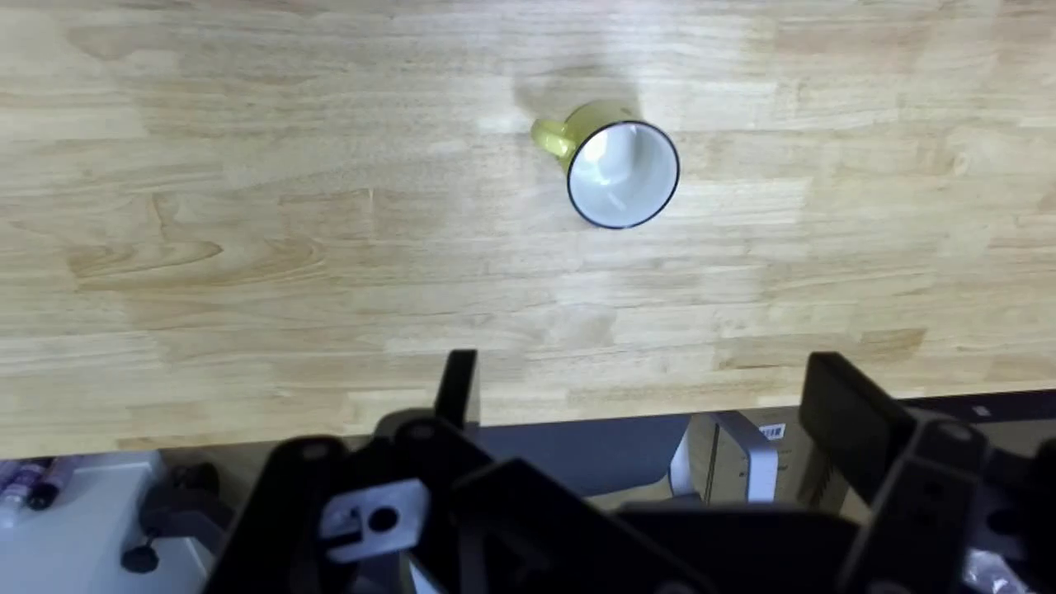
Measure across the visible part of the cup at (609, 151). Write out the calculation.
Real span ≈ 11.9 cm
Opposite edges: (581, 105), (650, 220)
Span in the image = √((650 − 581)² + (220 − 105)²) = 134 px
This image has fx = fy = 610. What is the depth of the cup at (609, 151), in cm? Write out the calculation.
Distance = focal length × real span / span in the image = 610 × 11.9 / 134 = 54.2 cm
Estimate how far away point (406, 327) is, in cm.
66.6
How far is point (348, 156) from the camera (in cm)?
55.3
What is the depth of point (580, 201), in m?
0.528
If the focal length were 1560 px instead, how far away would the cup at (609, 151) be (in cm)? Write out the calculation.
Distance = focal length × real span / span in the image = 1560 × 11.9 / 134 = 138.5 cm
